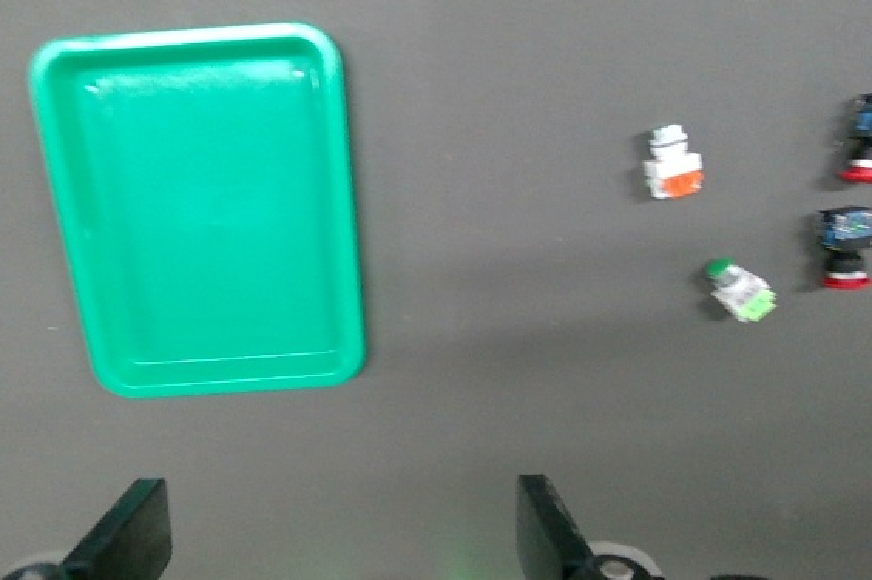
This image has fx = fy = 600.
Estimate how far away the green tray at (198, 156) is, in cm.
54.9
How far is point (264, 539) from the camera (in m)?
0.670
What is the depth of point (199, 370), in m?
0.599
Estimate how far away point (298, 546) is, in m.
0.673
